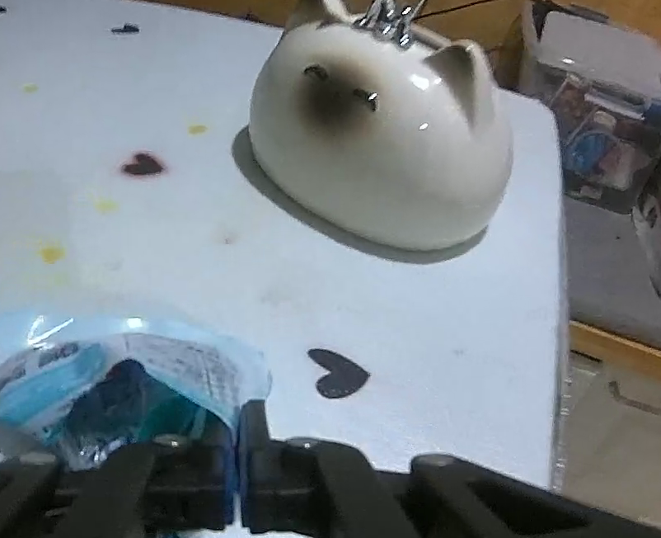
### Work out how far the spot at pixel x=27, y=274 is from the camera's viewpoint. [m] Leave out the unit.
0.290

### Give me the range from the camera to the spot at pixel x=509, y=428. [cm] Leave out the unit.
27.1

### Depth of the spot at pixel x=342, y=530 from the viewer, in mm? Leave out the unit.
70

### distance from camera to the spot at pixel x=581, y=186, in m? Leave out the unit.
0.846

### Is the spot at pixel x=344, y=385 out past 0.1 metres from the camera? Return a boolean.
true

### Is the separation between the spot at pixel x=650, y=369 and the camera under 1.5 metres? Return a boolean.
true

